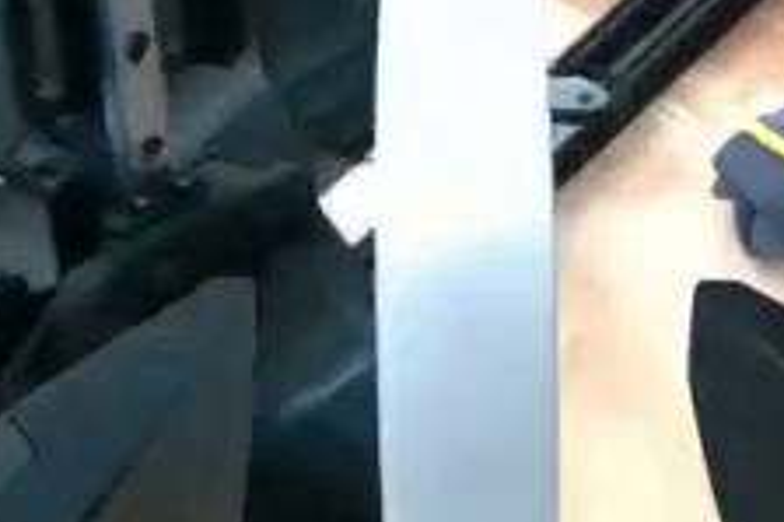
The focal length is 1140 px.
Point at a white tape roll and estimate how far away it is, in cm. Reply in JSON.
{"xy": [460, 257], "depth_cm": 12.0}
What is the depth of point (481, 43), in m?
0.131
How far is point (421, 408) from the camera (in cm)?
12.0
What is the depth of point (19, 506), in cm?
6.2
